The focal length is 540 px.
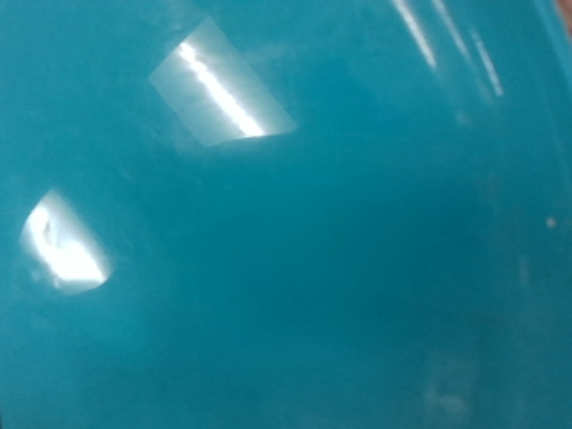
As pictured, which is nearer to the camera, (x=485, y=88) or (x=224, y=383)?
(x=485, y=88)

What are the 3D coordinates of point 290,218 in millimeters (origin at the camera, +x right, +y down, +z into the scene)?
(-1, 1, 76)

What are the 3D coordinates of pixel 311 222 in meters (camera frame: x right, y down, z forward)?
(0.002, 0.001, 0.075)

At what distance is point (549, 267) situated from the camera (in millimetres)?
64

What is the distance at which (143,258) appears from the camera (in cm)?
8.7

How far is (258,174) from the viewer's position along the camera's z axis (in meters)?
0.08

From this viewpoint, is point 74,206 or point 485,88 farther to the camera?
point 74,206

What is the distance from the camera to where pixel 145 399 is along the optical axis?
93mm

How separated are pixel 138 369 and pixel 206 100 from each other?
1.84 inches

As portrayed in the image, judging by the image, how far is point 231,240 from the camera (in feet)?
0.27

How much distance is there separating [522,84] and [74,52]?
63mm

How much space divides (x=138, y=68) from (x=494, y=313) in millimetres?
59

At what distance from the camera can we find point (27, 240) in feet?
0.31

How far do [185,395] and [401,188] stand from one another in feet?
0.16

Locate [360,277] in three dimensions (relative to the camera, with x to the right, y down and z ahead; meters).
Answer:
(0.009, 0.009, 0.074)

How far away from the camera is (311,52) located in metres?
0.07

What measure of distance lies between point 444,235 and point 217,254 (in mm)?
33

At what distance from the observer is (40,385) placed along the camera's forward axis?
0.10 metres

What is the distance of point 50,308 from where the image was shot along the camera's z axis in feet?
0.32
